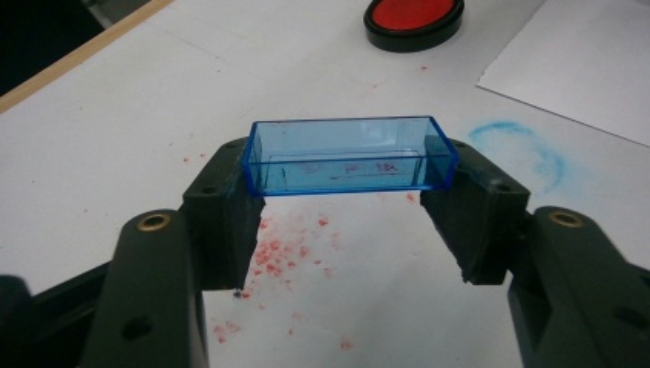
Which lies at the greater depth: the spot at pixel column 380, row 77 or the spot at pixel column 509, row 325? the spot at pixel column 380, row 77
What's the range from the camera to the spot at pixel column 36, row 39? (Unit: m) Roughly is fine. roughly 1.29 m
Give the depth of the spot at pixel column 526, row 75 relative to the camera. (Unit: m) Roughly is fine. roughly 0.19 m
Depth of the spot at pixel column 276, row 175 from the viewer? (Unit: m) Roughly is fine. roughly 0.08 m
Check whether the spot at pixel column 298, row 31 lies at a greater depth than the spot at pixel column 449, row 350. yep
